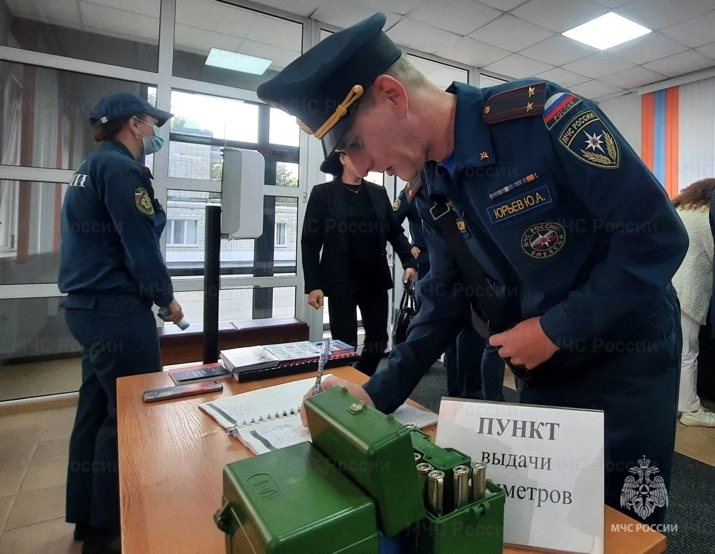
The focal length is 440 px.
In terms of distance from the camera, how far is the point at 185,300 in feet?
12.5

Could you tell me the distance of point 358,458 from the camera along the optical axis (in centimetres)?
46

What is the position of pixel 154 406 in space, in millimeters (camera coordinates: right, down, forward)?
(-501, 319, 1093)

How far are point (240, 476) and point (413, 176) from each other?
62 centimetres

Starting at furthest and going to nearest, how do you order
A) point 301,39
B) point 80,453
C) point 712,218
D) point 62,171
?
point 301,39 > point 62,171 > point 712,218 > point 80,453

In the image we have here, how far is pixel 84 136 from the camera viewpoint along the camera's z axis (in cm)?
338

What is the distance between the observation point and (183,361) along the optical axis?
286cm

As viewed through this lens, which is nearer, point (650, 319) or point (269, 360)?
point (650, 319)

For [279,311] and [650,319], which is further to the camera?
[279,311]

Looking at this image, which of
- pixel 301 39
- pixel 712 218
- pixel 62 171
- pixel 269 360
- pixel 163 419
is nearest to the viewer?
pixel 163 419

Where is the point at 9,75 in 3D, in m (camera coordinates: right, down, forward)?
(-2.31, -1.34, 2.94)

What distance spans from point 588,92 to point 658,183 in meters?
5.59

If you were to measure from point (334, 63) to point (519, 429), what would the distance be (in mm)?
645

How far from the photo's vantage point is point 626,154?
706 millimetres

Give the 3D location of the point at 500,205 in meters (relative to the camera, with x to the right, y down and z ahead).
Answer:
(0.26, -0.13, 0.79)

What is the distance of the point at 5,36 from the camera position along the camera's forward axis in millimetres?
2941

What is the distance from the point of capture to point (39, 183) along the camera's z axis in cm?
304

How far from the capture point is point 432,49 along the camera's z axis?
4.12 m

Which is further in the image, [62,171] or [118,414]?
[62,171]

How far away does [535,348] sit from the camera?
2.50ft

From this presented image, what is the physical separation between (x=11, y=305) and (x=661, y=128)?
656 cm

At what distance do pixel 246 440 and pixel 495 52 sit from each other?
4.40 m

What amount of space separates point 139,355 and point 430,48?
375 cm
